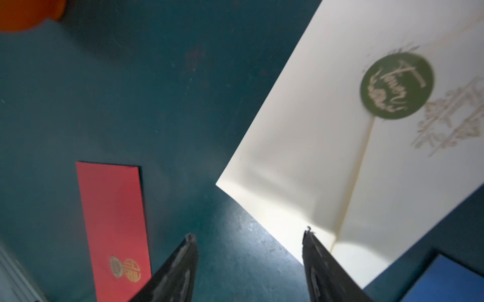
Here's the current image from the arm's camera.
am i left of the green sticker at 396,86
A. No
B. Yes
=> B
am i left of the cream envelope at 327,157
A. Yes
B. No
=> A
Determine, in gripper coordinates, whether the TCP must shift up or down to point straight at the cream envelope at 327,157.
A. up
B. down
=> A
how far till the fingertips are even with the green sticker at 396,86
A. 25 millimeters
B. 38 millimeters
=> A
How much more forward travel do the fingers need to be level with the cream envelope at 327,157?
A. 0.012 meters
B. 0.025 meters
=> B
